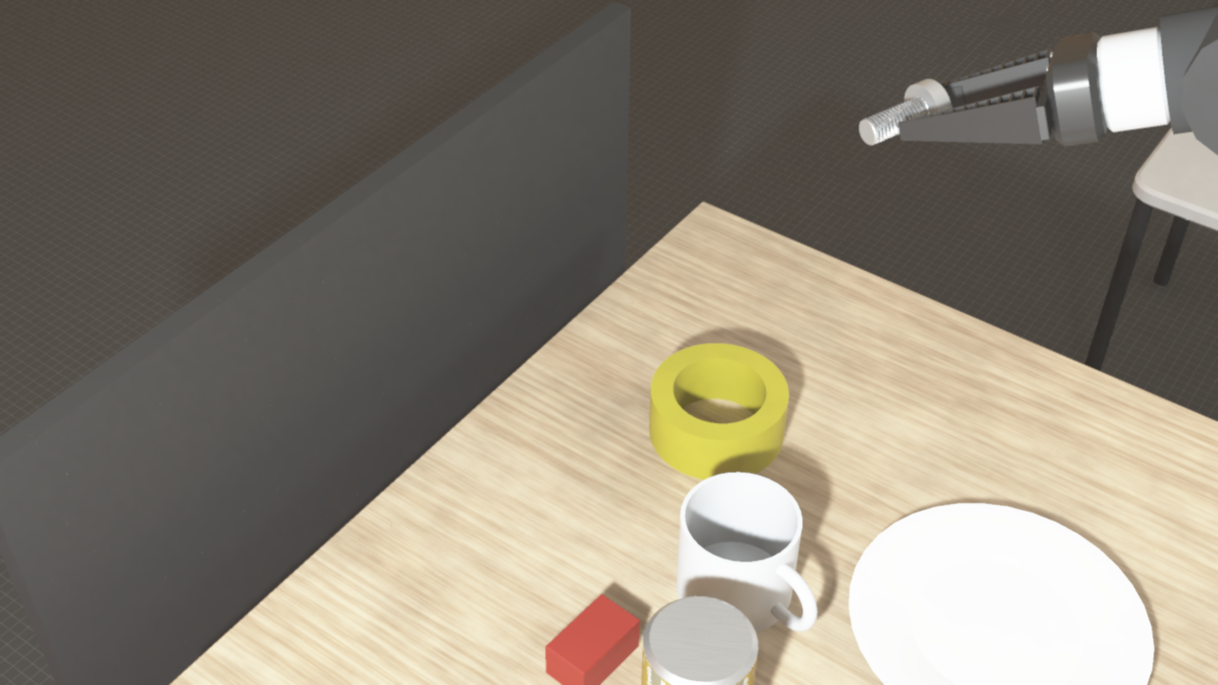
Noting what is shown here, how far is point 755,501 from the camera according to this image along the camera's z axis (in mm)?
1104

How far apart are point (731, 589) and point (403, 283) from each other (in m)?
0.410

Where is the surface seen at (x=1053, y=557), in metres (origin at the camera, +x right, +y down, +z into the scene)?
(0.339, 0.163, 1.123)

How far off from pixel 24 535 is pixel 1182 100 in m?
0.822

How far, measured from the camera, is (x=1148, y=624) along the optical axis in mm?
1070

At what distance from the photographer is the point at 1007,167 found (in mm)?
3086

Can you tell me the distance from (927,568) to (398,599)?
0.400m

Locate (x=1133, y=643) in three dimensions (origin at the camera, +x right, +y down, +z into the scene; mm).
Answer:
(377, 217, 1061)

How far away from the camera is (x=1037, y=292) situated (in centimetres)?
279.4

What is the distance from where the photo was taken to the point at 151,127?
317.0 centimetres

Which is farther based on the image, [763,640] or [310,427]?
[310,427]

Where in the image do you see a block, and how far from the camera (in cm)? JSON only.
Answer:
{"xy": [593, 644], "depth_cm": 103.3}

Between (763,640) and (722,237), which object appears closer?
(763,640)

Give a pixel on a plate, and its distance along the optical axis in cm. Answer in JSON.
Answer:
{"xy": [995, 603], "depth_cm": 109.8}

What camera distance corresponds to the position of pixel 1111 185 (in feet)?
9.991

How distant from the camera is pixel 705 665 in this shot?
93.0 cm

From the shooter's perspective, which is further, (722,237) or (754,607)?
(722,237)

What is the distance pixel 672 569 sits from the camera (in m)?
1.124

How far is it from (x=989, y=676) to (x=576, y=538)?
32.3 cm
